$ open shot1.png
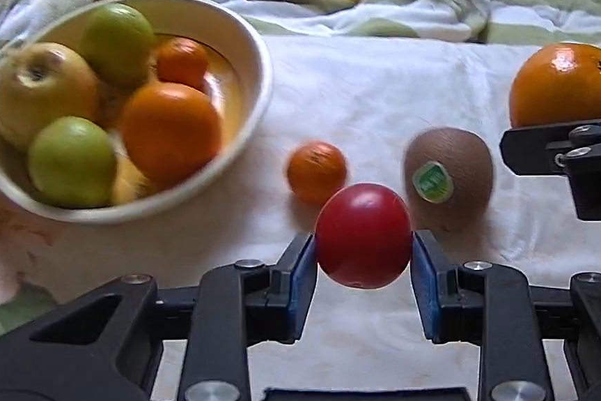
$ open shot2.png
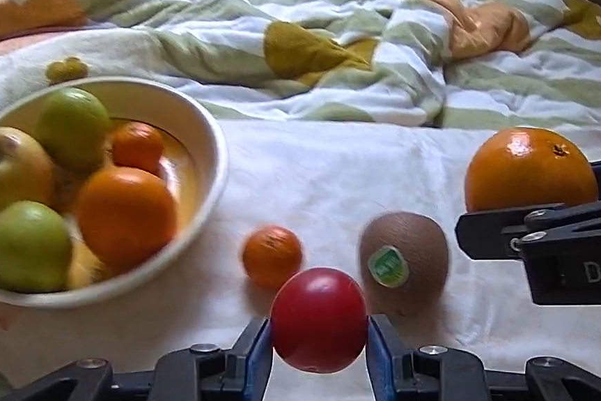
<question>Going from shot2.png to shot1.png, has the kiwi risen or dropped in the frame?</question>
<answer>Risen.</answer>
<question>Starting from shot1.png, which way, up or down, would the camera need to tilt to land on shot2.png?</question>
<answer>Up.</answer>
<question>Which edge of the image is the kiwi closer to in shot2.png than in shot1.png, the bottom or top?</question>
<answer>Bottom.</answer>
